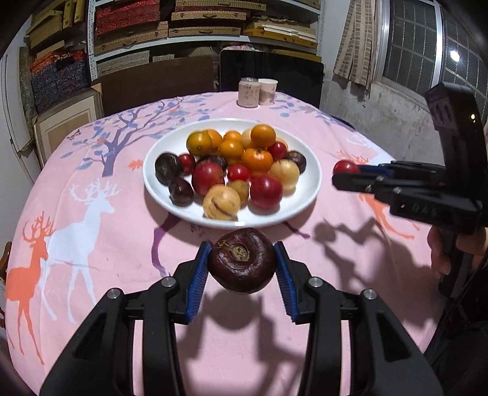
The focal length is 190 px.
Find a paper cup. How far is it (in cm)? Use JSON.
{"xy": [267, 84], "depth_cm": 50.0}
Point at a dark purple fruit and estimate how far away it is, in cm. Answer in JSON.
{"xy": [168, 165], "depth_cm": 22.7}
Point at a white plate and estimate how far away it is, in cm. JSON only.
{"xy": [156, 191], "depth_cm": 20.5}
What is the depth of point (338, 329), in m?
0.05
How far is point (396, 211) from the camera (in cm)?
9.6
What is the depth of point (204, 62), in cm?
106.0
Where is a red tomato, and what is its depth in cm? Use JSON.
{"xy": [267, 190], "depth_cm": 20.4}
